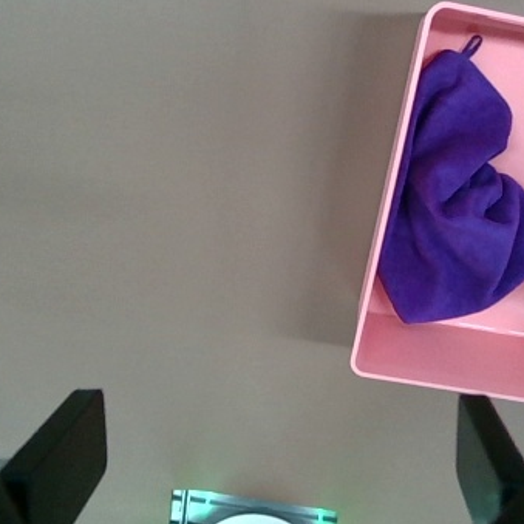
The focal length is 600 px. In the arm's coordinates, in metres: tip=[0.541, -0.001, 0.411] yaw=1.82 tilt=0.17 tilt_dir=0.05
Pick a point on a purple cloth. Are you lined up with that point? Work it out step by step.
Purple cloth: pixel (466, 238)
Spot straight below the gripper: (325, 126)
Error right in the image ~ 0.127 m
Error up in the image ~ -0.093 m
Image right, in the arm's axes = (cos(yaw), sin(yaw)) = (cos(1.82), sin(1.82)) = (-0.247, 0.969)
Image up, in the arm's axes = (-sin(yaw), cos(yaw)) = (-0.969, -0.247)
Move = error right * image right + error up * image up = 0.127 * (-0.247, 0.969) + (-0.093) * (-0.969, -0.247) = (0.059, 0.146) m
Target = tip + move = (0.541, -0.001) + (0.059, 0.146) = (0.600, 0.145) m
Length of the move = sqrt(0.059**2 + 0.146**2) = 0.157 m
Lined up (within 0.02 m)? 0.157 >= 0.02, so no
